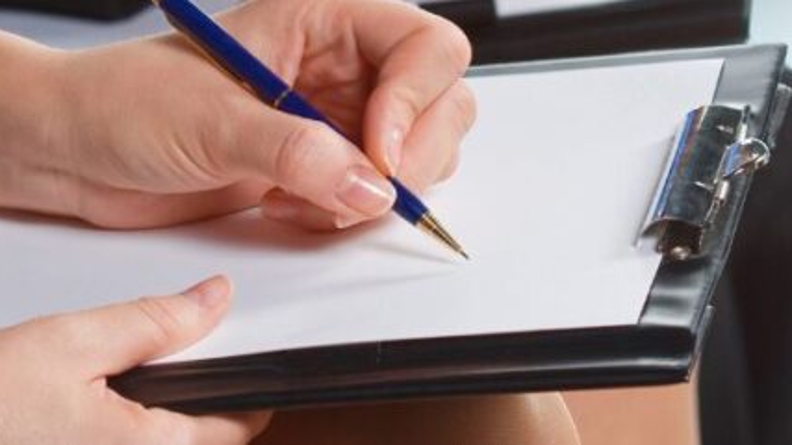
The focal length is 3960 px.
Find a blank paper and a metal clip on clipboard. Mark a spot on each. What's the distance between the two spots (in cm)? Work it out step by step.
Blank paper: at (290, 282), depth ≈ 113.7 cm
Metal clip on clipboard: at (709, 169), depth ≈ 113.1 cm
Offset in the image plane ≈ 12.5 cm
Depth offset = 113.7 - 113.1 = 0.6 cm
Total distance = sqrt(offset in the image plane^2 + depth offset^2) = sqrt(12.5^2 + 0.6^2) = 12.5 cm
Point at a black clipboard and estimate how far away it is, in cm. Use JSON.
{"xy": [557, 353], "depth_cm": 105.3}
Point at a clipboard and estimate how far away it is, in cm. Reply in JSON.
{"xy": [297, 373], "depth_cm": 106.8}
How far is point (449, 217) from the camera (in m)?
1.161
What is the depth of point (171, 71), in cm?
117.7
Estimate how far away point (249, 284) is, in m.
1.141
